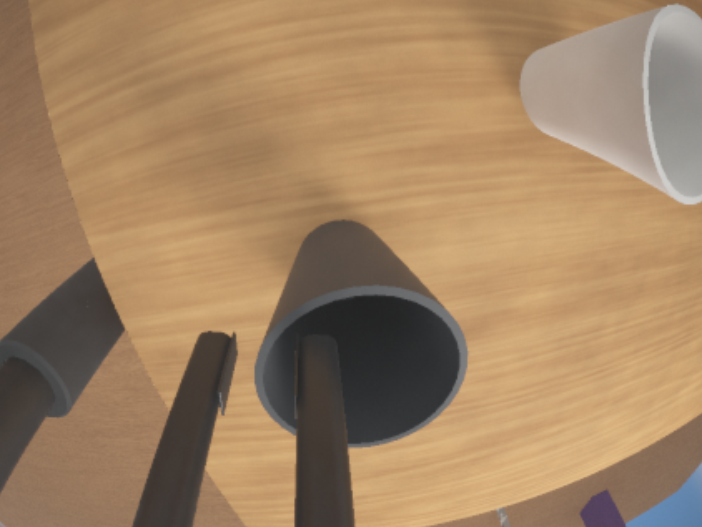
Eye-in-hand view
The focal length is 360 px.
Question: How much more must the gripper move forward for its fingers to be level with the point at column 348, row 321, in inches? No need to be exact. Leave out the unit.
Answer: 3

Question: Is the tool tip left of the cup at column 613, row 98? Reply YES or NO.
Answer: YES

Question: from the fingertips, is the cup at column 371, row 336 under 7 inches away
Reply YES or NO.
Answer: YES

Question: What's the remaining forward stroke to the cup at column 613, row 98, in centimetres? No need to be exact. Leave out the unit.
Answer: 2

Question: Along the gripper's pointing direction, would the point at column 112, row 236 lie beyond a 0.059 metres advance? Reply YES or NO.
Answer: YES

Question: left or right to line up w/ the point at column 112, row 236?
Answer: left

